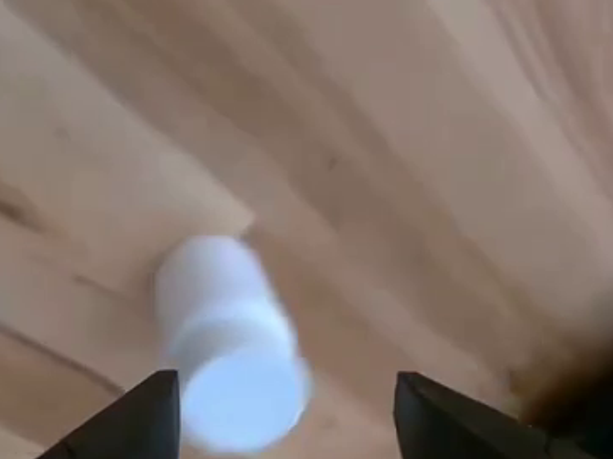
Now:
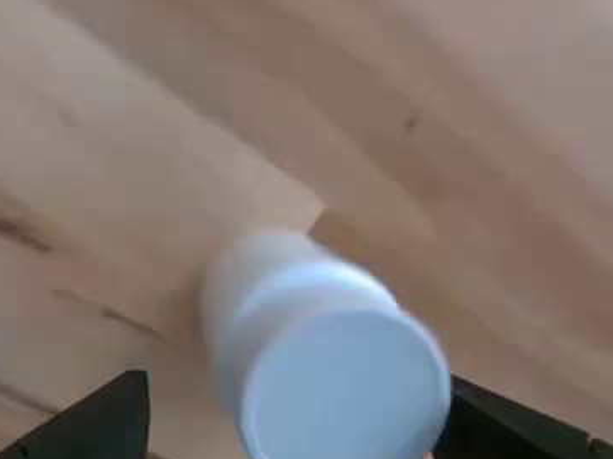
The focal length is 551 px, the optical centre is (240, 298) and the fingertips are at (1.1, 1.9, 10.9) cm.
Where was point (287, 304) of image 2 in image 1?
[223, 334]
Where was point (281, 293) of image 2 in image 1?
[220, 322]
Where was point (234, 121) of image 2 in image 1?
[194, 150]
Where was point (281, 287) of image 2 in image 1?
[221, 318]
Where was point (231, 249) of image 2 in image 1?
[184, 246]
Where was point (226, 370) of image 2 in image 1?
[170, 355]
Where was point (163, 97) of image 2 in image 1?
[139, 125]
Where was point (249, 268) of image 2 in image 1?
[199, 282]
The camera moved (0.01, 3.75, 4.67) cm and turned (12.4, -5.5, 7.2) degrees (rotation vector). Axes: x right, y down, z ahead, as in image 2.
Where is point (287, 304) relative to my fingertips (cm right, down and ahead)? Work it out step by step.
Same point in image 1: (223, 334)
Lens distortion: small
With the camera's turn undone = (223, 334) rotated by (-12.4, 5.5, -7.2) degrees = (289, 456)
Parallax in y = 456 - 304 = 152 px
Pixels from centre = 456 - 298 = 158 px
Depth = (focal length × move down - pixels from centre × move ahead) / parallax = (551 × 3.75 - 158 × 4.67) / 152 = (2066.25 - 737.86) / 152 = 1328.39 / 152 = 8.7 cm
Right of the camera = (x - centre x) × depth / focal length = (287 - 240) × 8.7 / 551 = 0.7 cm
Down from the camera = (y - centre y) × depth / focal length = (304 - 298) × 8.7 / 551 = 0.1 cm
From the fingertips = (right, down, depth) - fingertips = (0.7, 0.1, 8.7) - (1.1, 1.9, 10.9) = (-0.4, -1.8, -2.2) cm
Between the fingers? no
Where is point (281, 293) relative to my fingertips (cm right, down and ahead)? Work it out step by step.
Same point in image 1: (220, 322)
Lens distortion: small
With the camera's turn undone = (220, 322) rotated by (-12.4, 5.5, -7.2) degrees = (284, 443)
Parallax in y = 443 - 293 = 150 px
Pixels from centre = 443 - 298 = 145 px
Depth = (focal length × move down - pixels from centre × move ahead) / parallax = (551 × 3.75 - 145 × 4.67) / 150 = (2066.25 - 677.15) / 150 = 1389.1 / 150 = 9.3 cm
Right of the camera = (x - centre x) × depth / focal length = (281 - 240) × 9.3 / 551 = 0.7 cm
Down from the camera = (y - centre y) × depth / focal length = (293 - 298) × 9.3 / 551 = -0.1 cm
From the fingertips = (right, down, depth) - fingertips = (0.7, -0.1, 9.3) - (1.1, 1.9, 10.9) = (-0.4, -2.0, -1.6) cm
Between the fingers? no
